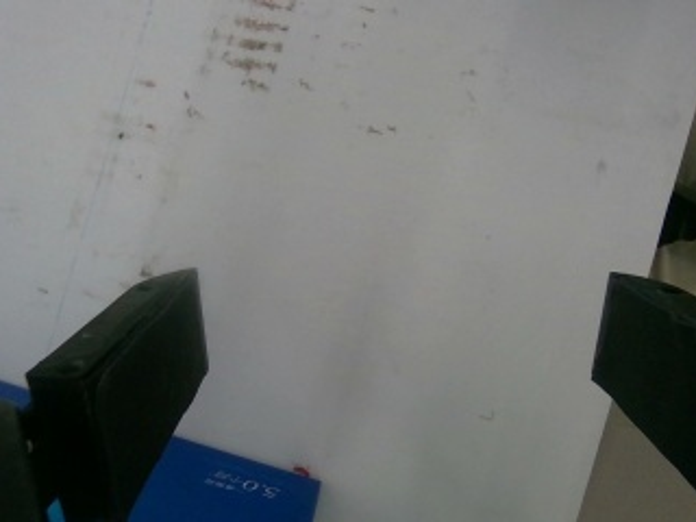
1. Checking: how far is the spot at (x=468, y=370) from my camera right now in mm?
Somewhere near 250 mm.
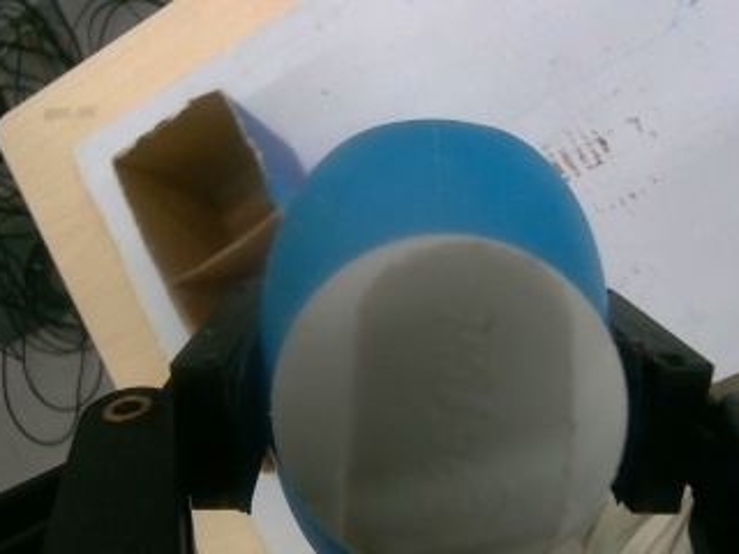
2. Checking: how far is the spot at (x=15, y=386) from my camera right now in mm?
Somewhere near 1400 mm.
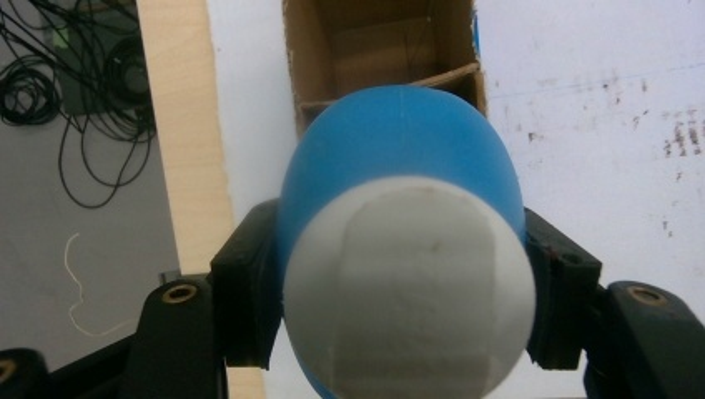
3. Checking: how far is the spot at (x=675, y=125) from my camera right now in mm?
Somewhere near 317 mm.
